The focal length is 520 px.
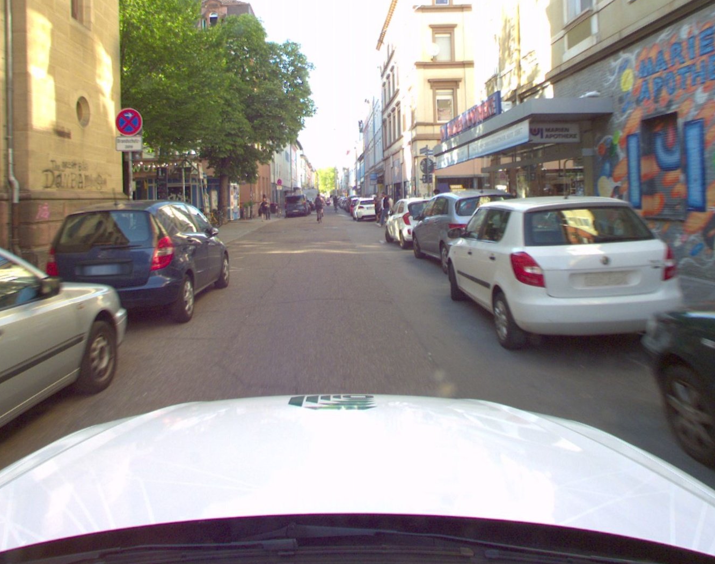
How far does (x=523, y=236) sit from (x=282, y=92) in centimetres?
2400

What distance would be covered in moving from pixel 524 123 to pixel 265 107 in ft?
61.9

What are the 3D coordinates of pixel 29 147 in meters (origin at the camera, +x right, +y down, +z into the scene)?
(-6.91, -2.77, 10.19)

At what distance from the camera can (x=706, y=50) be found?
304 inches

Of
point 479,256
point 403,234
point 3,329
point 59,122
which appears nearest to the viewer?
point 3,329

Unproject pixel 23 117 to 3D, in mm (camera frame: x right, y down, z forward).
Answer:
(-6992, -3367, 10025)

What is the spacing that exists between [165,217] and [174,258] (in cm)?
56

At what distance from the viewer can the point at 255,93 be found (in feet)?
84.5

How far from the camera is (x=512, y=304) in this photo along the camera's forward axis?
16.9 feet

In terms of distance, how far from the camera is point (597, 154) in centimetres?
1112

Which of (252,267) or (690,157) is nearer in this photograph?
(690,157)

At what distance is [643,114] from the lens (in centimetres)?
937

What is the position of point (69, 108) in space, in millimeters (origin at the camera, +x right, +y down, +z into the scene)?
(-7067, -4165, 11776)

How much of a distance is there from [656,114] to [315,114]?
2467 centimetres

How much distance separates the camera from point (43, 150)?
10758mm

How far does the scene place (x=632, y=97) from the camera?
9.68 metres

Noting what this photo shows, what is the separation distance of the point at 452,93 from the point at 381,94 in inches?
817

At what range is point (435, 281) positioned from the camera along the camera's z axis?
9.48 m

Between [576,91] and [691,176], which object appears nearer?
[691,176]

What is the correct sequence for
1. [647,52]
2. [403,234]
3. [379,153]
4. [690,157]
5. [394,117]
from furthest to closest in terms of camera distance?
[379,153] > [394,117] > [403,234] > [647,52] > [690,157]

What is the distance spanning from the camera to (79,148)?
1232 cm

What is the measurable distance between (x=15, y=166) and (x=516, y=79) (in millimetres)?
13103

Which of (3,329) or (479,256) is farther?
(479,256)
